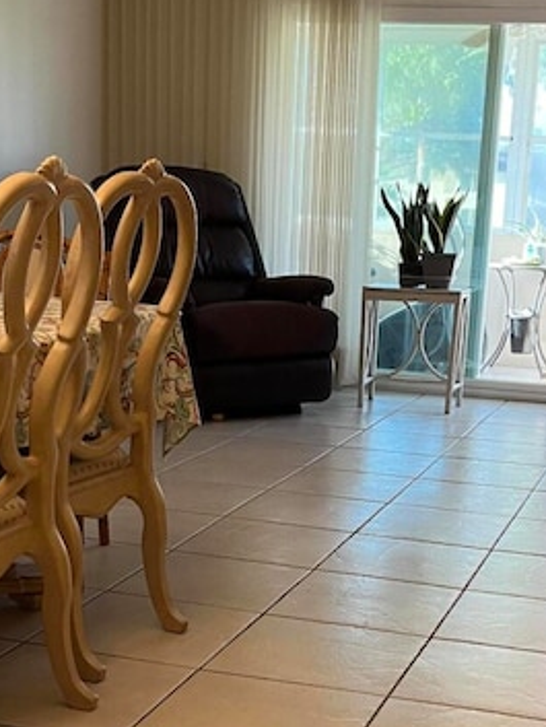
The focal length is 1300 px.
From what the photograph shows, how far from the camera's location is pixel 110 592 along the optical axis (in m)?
3.29

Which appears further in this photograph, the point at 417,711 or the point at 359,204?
the point at 359,204

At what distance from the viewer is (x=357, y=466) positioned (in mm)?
5011

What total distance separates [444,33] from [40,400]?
5.10 meters

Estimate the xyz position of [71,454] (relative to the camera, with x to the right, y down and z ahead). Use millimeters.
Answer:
(-409, 186, 2654)

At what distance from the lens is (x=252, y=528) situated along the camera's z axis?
13.1 feet

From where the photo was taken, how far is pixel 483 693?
2662 millimetres

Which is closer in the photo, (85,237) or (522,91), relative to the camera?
(85,237)

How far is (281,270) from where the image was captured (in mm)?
7136

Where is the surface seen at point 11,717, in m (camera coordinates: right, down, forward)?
(-0.51, 0.68, 2.46)

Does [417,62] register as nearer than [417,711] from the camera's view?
No

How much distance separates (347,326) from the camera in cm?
706

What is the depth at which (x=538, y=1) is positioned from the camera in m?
6.70

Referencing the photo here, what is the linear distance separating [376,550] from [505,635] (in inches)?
30.5

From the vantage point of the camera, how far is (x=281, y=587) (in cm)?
336

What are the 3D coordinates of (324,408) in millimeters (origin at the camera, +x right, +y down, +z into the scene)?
(256, 229, 6460)

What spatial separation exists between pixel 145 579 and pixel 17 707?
2.62 feet

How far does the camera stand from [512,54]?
22.6ft

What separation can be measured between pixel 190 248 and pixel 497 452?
287cm

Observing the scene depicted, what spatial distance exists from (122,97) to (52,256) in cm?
523

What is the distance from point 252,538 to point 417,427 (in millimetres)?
2280
